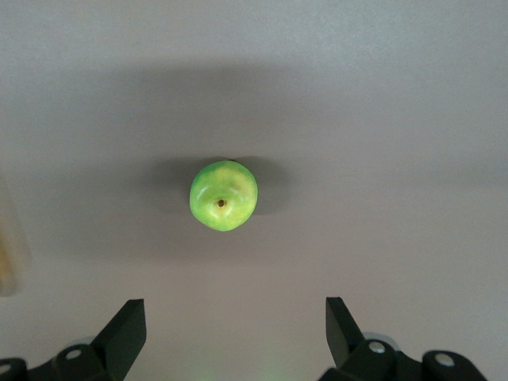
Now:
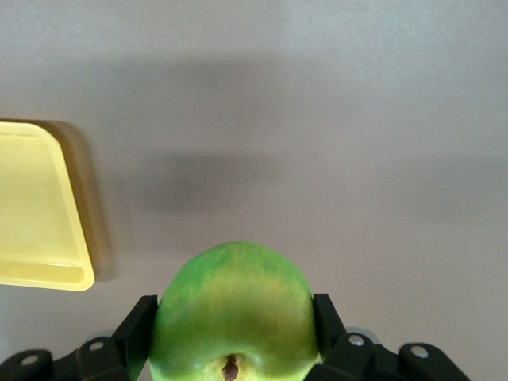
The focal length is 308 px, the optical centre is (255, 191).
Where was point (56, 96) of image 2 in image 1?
out of view
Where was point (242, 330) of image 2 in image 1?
moved
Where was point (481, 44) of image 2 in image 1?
[313, 67]
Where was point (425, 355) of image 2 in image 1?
on the gripper
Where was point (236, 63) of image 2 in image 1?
[97, 86]
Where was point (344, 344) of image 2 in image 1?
on the gripper
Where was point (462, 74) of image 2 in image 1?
[303, 92]
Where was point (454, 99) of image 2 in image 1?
[300, 115]
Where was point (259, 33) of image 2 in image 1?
[114, 58]
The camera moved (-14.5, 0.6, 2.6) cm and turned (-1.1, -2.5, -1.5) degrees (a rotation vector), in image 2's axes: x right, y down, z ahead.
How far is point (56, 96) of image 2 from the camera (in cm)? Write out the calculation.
In image 1: out of view, so can't triangulate
Estimated depth: about 37.6 cm
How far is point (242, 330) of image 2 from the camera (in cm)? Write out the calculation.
In image 1: it moved, so can't triangulate
Estimated depth: about 11.9 cm
